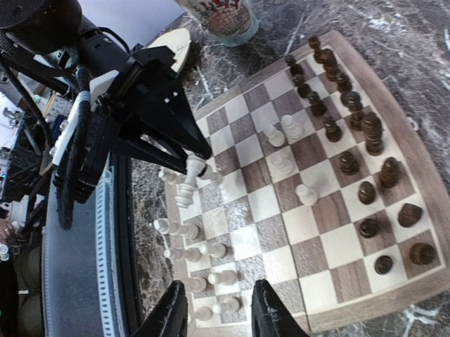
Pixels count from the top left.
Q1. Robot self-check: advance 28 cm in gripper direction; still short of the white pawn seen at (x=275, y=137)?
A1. No.

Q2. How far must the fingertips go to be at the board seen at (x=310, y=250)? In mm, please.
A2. 122

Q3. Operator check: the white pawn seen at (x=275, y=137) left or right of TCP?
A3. right

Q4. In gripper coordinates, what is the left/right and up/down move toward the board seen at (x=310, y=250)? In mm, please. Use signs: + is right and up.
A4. (77, -56)

